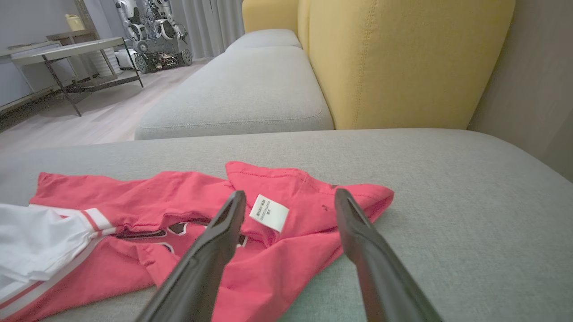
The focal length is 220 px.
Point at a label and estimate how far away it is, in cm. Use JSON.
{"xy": [268, 213], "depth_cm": 19.7}
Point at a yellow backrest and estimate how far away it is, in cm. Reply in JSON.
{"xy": [403, 58], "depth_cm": 42.4}
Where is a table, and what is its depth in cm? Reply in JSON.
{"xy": [67, 51], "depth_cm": 149.9}
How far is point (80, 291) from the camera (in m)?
0.18
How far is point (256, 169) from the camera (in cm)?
25.2
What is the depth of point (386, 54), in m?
0.42
